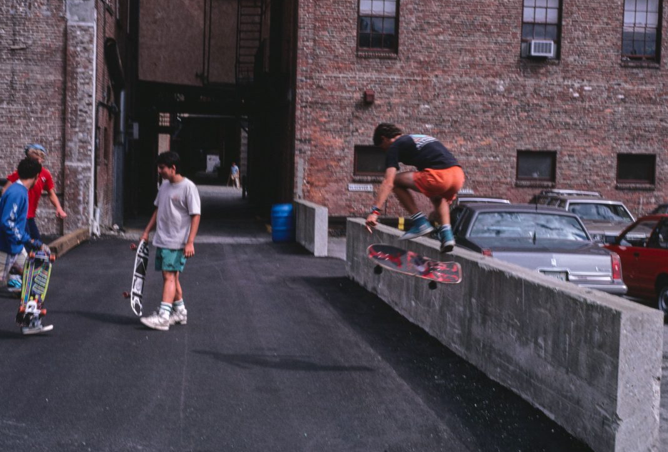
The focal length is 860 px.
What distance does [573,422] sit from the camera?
6.31m

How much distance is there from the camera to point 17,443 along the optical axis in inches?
233

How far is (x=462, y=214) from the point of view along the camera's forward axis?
1320cm

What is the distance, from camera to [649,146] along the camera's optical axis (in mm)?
27055

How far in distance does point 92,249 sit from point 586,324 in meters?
15.8

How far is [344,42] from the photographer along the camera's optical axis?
26342 mm

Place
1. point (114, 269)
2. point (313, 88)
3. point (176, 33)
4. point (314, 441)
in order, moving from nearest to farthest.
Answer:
1. point (314, 441)
2. point (114, 269)
3. point (313, 88)
4. point (176, 33)

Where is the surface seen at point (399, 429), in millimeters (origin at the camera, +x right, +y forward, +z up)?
(496, 6453, -1533)

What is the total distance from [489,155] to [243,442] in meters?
21.6

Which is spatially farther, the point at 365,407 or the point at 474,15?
the point at 474,15

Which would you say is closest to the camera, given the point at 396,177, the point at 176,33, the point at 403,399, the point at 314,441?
the point at 314,441

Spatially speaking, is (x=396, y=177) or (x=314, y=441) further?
(x=396, y=177)

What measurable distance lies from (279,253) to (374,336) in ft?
33.8

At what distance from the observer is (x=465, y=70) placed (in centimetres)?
2648

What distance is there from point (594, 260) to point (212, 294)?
5.78 m

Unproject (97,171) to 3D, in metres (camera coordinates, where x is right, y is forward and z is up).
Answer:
(-6.44, 23.70, 1.49)

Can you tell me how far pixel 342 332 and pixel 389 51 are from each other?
17396 mm

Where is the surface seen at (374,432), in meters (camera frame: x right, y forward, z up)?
(0.30, 6.35, -1.53)

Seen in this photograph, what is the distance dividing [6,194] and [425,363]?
487 cm

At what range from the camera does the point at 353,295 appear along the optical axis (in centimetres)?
1388

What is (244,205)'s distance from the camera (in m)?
40.3

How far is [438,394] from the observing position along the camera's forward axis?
7.57 meters

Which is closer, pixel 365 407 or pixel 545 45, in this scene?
pixel 365 407
